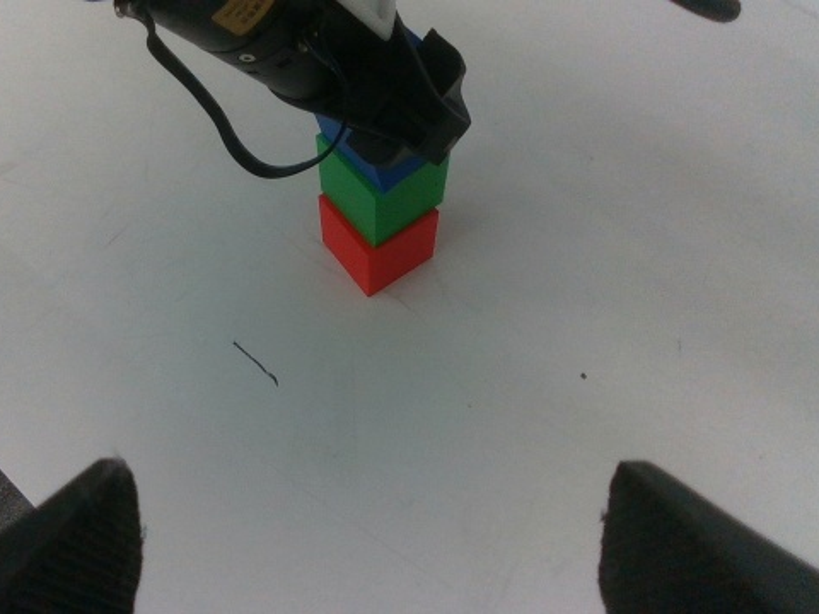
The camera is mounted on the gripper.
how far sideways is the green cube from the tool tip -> Around 0.020 m right.
